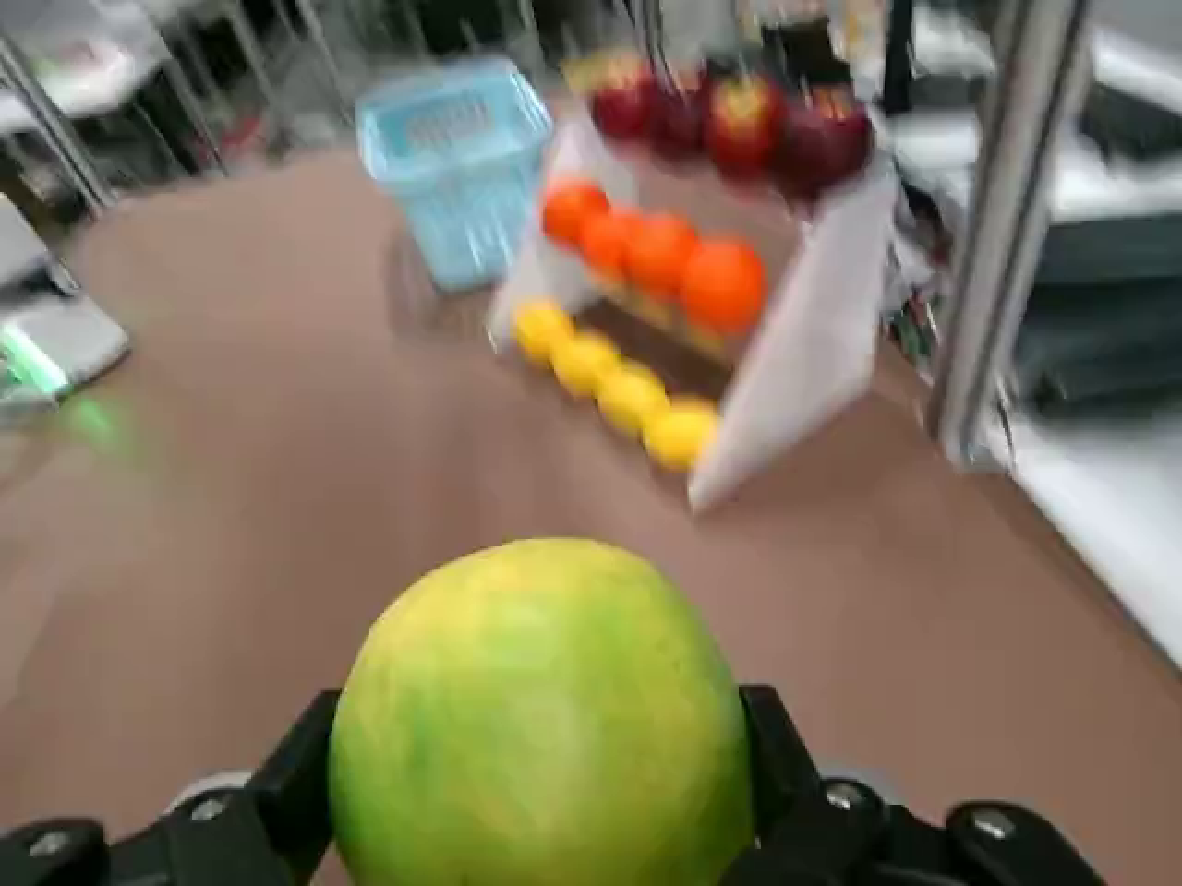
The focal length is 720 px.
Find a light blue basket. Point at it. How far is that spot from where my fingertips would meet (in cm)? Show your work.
Where the fingertips would meet: pixel (554, 696), depth ≈ 15.6 cm
Light blue basket: pixel (470, 165), depth ≈ 83.7 cm
Ahead = object depth − fingertip depth = 83.7 − 15.6 = 68.1 cm
Right of the fingertips ≈ -13.6 cm
Down from the fingertips ≈ -38.5 cm
Straight-line distance = √(ahead² + right² + down²) = √(68.1² + (-13.6)² + (-38.5)²) = 79.4 cm
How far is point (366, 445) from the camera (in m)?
0.76
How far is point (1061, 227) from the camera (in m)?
0.87
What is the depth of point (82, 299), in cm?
92.8
